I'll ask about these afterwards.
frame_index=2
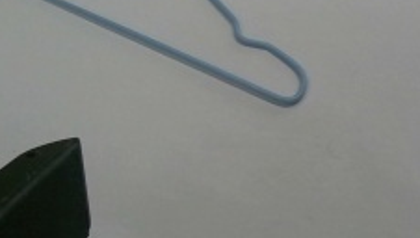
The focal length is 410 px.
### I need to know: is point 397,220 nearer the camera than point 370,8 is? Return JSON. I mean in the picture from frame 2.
{"answer": true}

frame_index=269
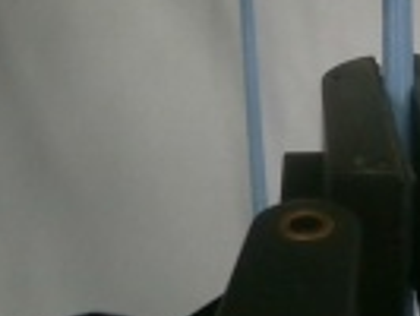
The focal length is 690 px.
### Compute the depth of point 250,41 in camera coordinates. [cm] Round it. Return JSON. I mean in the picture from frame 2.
{"answer_cm": 29}

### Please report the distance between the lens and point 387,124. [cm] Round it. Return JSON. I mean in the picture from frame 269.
{"answer_cm": 9}

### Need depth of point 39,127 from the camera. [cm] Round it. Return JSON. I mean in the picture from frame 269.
{"answer_cm": 25}

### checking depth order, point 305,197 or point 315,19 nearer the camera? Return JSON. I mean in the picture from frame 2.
{"answer": "point 305,197"}

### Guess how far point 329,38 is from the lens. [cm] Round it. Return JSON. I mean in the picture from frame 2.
{"answer_cm": 28}

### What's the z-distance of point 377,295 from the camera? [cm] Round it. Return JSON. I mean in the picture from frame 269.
{"answer_cm": 8}

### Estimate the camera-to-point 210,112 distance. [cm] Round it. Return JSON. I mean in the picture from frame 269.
{"answer_cm": 24}

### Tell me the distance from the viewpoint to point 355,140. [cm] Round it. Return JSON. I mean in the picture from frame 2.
{"answer_cm": 23}

